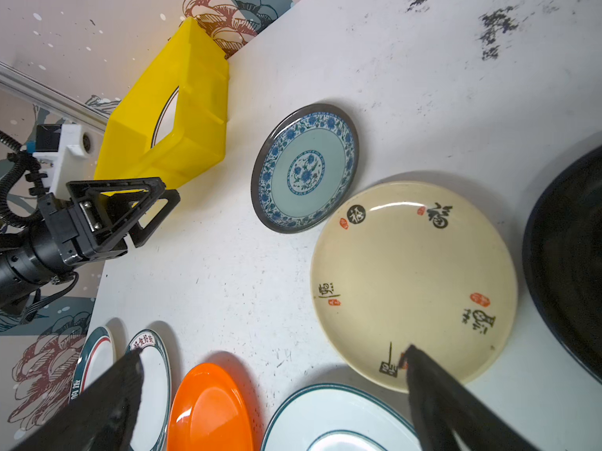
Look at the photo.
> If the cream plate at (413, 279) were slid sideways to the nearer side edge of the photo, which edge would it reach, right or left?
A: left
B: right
B
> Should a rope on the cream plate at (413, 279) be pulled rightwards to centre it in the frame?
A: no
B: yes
A
